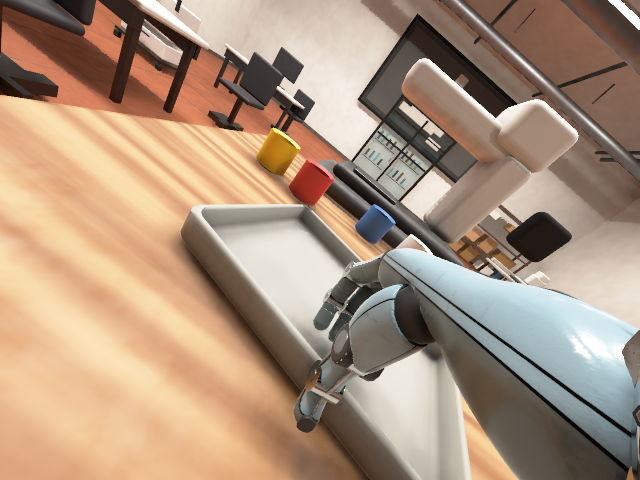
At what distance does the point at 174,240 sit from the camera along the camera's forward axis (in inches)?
8.54

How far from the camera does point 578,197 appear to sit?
28.221ft

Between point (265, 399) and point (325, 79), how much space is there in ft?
35.451

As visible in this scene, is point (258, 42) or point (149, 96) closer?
point (149, 96)

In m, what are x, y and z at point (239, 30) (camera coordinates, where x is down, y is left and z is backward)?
(-7.633, 2.933, -8.584)

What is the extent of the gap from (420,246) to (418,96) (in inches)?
18.22

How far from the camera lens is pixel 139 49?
10.894 feet

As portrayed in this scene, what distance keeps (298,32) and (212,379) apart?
1149.9 centimetres

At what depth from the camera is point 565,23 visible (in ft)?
17.291

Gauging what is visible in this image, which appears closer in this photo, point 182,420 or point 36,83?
point 182,420

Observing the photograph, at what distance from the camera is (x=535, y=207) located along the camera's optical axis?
8994mm

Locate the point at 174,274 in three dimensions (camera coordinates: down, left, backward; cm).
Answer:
(2.8, 11.8, -19.2)

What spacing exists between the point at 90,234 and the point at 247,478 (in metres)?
0.192

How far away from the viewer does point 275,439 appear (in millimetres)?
151

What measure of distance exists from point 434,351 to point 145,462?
1.116ft

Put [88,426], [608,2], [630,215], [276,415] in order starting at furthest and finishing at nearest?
[630,215] → [608,2] → [276,415] → [88,426]

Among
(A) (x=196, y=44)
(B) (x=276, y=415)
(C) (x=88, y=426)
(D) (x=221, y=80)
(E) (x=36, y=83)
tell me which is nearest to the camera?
(C) (x=88, y=426)

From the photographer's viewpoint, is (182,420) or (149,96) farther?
(149,96)

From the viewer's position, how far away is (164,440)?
12.0 centimetres

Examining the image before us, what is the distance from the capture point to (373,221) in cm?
55.8

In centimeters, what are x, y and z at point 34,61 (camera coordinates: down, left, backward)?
(-122.6, 196.0, -161.8)

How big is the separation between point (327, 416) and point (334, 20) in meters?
11.334

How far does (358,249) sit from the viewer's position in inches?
19.88
